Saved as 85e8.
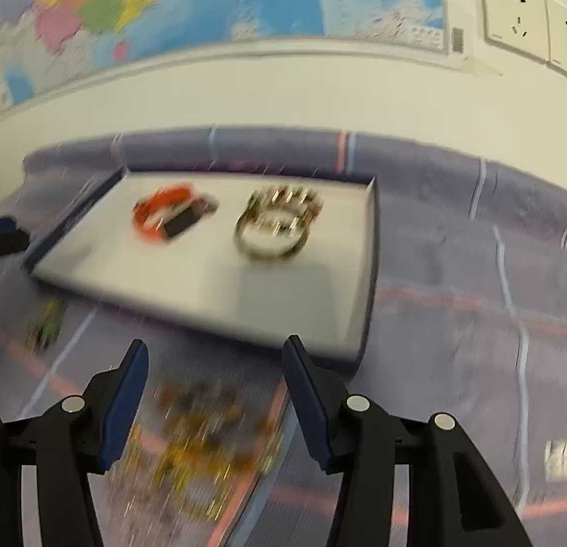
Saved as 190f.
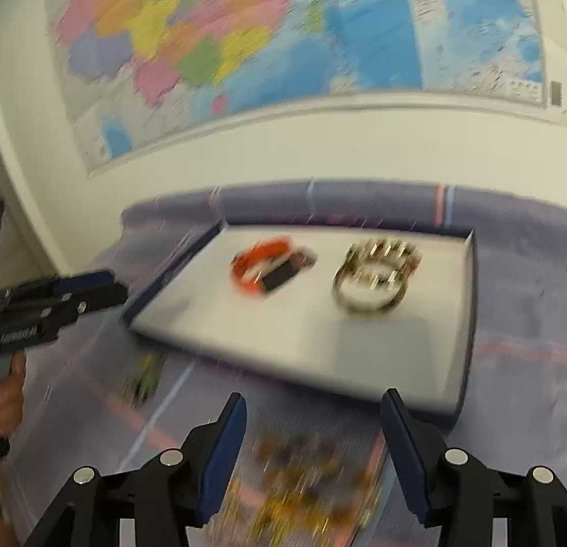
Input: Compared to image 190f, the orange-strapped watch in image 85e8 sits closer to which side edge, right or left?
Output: Left.
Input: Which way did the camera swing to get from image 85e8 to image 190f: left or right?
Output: Left.
